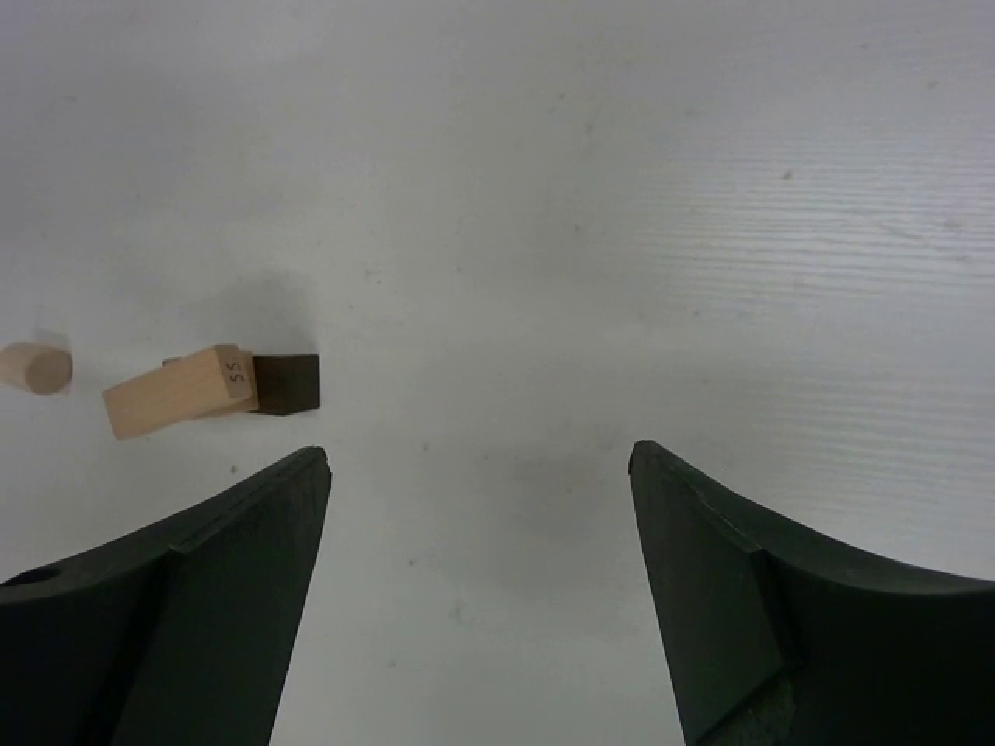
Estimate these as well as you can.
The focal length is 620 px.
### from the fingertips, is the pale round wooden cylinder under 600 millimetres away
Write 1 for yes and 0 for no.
1

